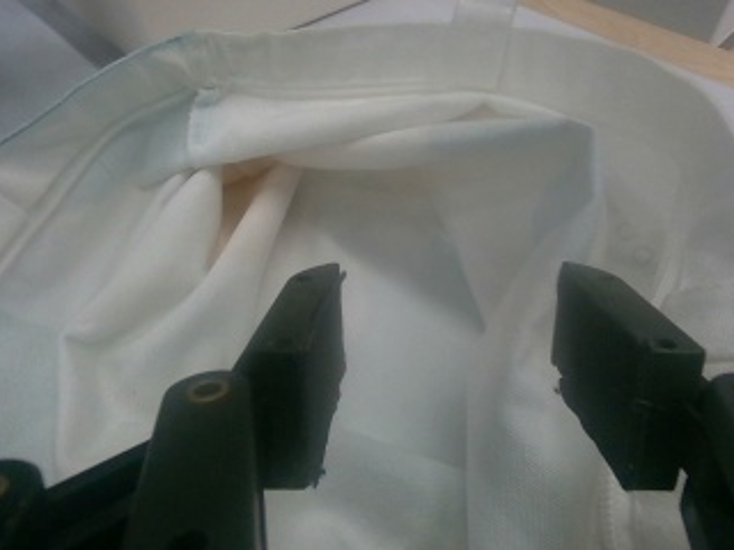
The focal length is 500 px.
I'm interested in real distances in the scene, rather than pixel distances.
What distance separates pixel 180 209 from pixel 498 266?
0.462ft

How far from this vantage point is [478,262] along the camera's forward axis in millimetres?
228

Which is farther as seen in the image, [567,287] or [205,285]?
[205,285]

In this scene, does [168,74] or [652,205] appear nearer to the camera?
[652,205]

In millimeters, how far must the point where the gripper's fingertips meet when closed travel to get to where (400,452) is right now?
92

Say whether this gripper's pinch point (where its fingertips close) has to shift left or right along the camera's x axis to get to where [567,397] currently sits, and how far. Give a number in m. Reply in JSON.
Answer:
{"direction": "right", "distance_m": 0.021}

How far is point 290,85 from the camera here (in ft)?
0.733

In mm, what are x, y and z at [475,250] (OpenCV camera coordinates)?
(51, -11, 230)

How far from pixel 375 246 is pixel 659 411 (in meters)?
0.188

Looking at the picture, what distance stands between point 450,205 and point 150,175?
0.143m

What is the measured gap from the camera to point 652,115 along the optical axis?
0.169 m

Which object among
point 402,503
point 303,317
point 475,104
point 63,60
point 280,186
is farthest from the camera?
point 63,60

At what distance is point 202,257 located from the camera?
0.722ft

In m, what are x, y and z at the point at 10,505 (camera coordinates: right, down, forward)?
(-0.038, 0.025, 0.056)

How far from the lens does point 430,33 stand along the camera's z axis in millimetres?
203

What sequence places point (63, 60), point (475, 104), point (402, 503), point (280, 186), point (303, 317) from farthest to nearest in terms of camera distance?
1. point (63, 60)
2. point (280, 186)
3. point (475, 104)
4. point (402, 503)
5. point (303, 317)

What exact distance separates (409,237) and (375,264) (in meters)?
0.024

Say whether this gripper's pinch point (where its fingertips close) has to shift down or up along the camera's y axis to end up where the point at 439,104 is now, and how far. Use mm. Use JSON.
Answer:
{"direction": "up", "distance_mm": 80}

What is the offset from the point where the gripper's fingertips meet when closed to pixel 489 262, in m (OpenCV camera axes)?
(0.039, -0.014, 0.112)

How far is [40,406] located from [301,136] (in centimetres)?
15.1

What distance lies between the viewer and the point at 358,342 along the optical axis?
21.7 cm

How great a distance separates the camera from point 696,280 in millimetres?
116

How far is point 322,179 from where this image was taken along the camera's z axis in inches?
10.80

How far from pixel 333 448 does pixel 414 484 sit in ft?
0.108

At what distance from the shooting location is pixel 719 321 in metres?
0.104

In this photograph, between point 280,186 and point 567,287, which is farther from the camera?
point 280,186

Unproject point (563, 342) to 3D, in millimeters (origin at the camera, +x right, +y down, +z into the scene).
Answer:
(38, 13, 93)
